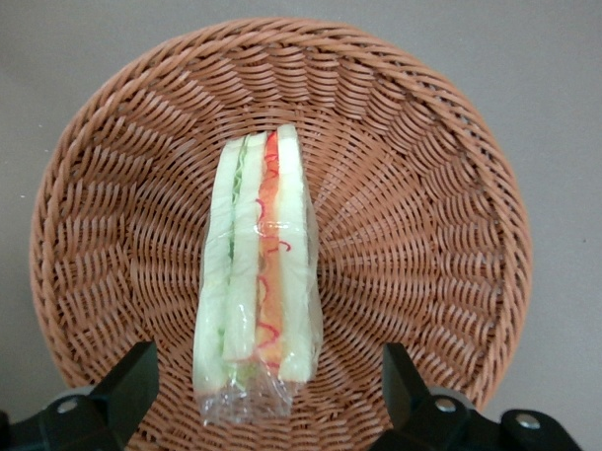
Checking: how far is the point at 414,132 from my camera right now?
22.7 centimeters
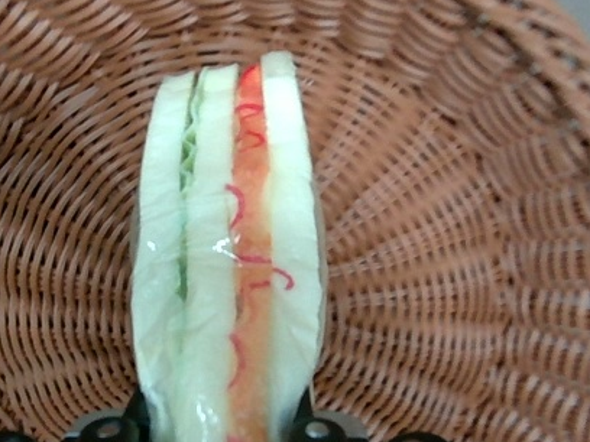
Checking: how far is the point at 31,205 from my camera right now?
21.9 centimeters
